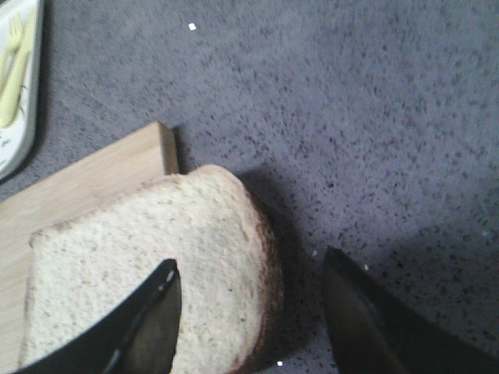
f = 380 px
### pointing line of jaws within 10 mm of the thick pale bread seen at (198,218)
No

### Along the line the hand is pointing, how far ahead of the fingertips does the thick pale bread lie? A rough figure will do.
Approximately 66 mm

